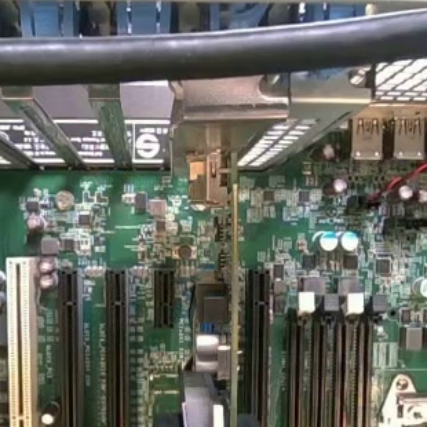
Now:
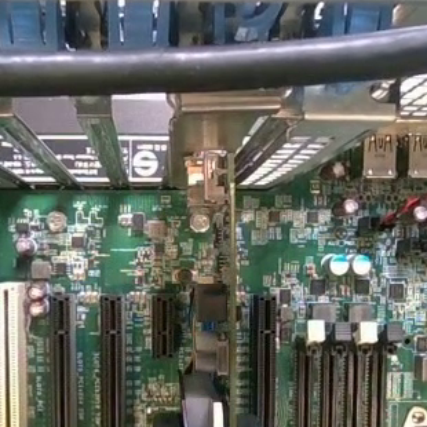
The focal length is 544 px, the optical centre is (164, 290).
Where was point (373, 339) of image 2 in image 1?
[360, 310]
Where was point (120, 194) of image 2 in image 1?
[124, 175]
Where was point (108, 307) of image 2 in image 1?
[113, 280]
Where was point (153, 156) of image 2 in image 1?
[155, 139]
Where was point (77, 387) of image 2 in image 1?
[84, 355]
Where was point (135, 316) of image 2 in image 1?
[138, 289]
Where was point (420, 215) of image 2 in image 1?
[405, 194]
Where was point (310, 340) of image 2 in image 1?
[301, 311]
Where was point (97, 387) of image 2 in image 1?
[102, 355]
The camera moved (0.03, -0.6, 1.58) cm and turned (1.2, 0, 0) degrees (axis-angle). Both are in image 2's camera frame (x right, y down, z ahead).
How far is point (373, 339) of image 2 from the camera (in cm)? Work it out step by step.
Same point in image 1: (360, 310)
Lens distortion: small
Without the rotation = (360, 310) rotated by (-1.2, 0, 0) degrees = (360, 321)
Disparity in y = 321 - 339 = -18 px
Pixels from centre = 321 - 290 = 31 px
Depth = (focal length × move down - pixels from centre × move ahead) / disparity = (544 × (-0.6) - 31 × 1.58) / (-18) = (-326.4 - 48.98) / (-18) = -375.38 / (-18) = 20.9 cm
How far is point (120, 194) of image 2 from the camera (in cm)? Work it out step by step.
Same point in image 1: (124, 175)
Lens distortion: small
Without the rotation = (124, 175) rotated by (-1.2, 0, 0) degrees = (124, 187)
Disparity in y = 187 - 194 = -7 px, too small to triangulate
Estimated depth ≈ 22.4 cm
